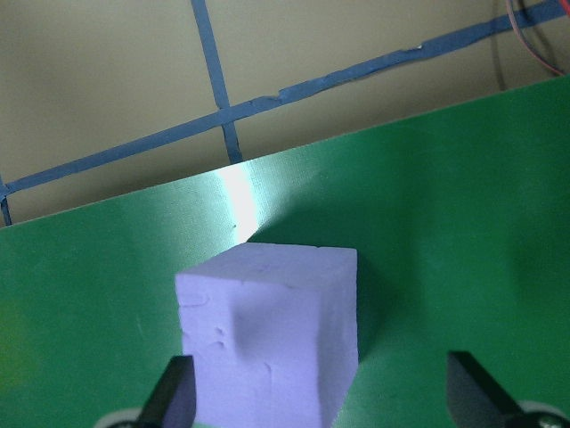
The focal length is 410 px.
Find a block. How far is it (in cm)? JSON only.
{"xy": [268, 311], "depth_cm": 14.6}
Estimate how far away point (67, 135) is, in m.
0.330
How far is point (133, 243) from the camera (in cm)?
23.0
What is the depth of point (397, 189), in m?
0.177
